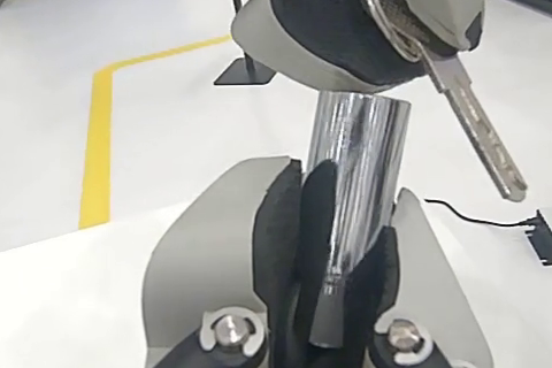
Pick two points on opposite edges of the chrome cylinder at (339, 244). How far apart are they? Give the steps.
True span ≈ 4.9 cm
Opposite edges: (323, 346), (365, 94)
Span in the image = √((365 - 323)² + (346 - 94)²) = 255 px
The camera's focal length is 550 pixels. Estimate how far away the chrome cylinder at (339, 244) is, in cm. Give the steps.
Distance = focal length × true span / span in the image = 550 × 4.9 / 255 = 10.6 cm
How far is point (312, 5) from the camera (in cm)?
11.6
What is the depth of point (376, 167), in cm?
10.4
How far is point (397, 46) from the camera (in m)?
0.119
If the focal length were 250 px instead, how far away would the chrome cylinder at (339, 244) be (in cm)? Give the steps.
Distance = focal length × true span / span in the image = 250 × 4.9 / 255 = 4.8 cm
